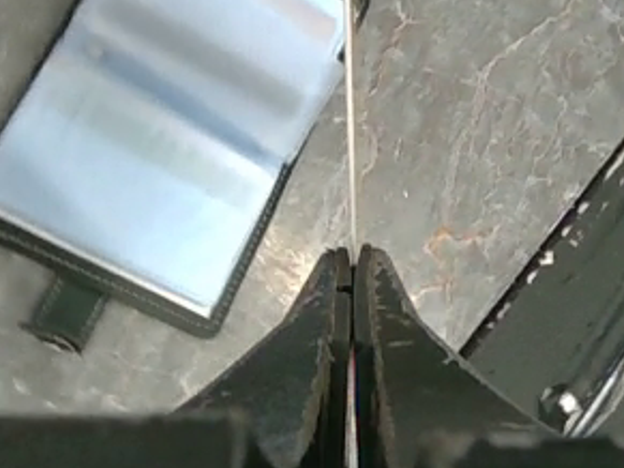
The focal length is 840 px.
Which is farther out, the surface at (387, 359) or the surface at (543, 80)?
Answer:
surface at (543, 80)
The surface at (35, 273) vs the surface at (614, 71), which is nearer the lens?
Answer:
surface at (35, 273)
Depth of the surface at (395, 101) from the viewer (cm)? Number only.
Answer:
35.8
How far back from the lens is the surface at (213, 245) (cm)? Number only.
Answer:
32.2
